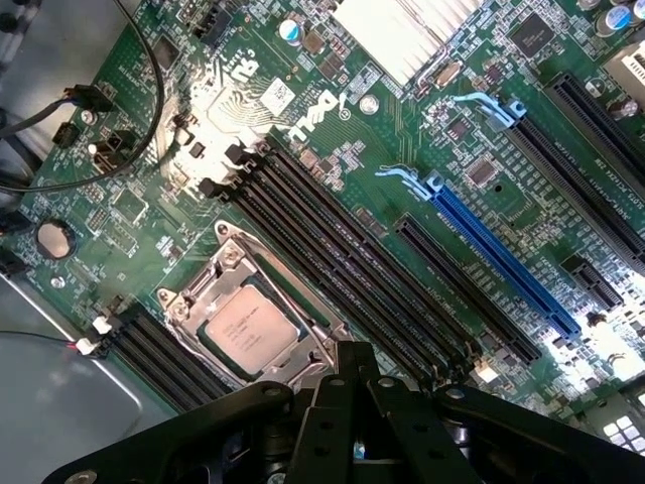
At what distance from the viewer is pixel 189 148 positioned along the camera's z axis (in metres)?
0.194

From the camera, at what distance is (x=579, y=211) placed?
0.167 metres

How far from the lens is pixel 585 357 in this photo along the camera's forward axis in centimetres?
18.4

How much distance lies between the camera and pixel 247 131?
0.185m

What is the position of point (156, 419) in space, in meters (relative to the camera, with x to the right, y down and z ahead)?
(-0.101, 0.105, 0.239)

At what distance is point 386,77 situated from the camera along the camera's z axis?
16.7cm

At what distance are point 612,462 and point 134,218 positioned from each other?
21.5 centimetres

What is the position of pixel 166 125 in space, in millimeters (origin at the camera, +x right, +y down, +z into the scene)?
(-76, -59, 193)

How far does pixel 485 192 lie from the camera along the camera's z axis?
0.172m

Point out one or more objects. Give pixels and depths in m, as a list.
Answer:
- cpu (249, 328): 0.207 m
- green motherboard (152, 212): 0.208 m

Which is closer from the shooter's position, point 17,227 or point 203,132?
point 203,132

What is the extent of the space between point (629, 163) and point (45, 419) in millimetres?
288

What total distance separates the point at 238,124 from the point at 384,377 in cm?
13.1

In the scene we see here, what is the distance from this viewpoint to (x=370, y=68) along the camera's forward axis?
167 millimetres

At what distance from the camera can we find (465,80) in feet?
0.530

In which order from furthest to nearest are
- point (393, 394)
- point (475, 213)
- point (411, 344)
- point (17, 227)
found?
point (17, 227) > point (411, 344) > point (475, 213) > point (393, 394)

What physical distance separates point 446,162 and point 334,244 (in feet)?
0.204

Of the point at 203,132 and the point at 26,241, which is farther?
the point at 26,241
